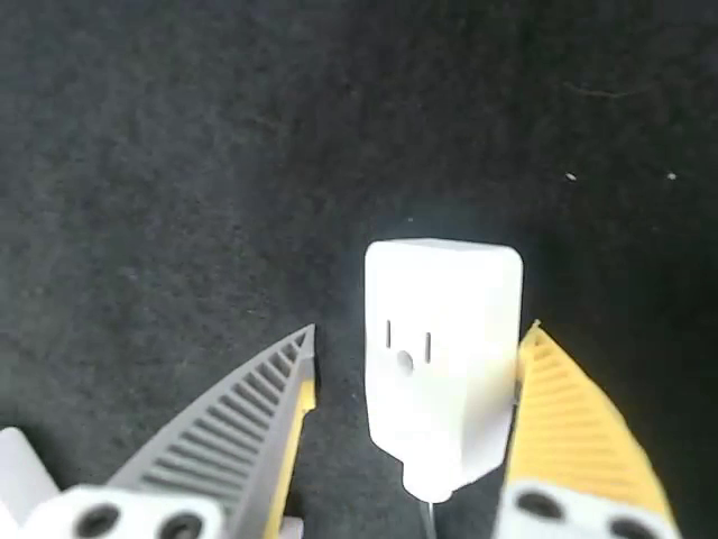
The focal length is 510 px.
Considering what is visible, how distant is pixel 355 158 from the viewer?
129 millimetres

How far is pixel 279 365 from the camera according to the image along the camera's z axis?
0.370 feet

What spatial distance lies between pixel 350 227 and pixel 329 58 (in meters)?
0.042

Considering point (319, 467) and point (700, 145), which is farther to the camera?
point (319, 467)

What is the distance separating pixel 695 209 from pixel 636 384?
0.143 feet

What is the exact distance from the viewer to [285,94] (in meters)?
0.129

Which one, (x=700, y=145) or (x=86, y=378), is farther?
(x=86, y=378)

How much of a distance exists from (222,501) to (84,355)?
0.095m

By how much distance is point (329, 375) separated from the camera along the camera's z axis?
0.139m

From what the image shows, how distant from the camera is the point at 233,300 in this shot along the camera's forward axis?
140mm

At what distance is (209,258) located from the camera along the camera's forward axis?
13.9 cm

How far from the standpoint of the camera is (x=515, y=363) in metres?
0.112

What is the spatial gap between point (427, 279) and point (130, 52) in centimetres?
9.8

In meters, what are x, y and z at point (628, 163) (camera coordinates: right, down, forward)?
(0.065, -0.023, 0.118)

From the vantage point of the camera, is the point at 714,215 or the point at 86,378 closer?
the point at 714,215

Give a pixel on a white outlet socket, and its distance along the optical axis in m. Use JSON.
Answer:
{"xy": [442, 348], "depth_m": 0.105}

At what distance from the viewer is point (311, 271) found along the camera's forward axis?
0.135m

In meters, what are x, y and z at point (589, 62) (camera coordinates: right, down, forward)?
(0.055, -0.045, 0.117)
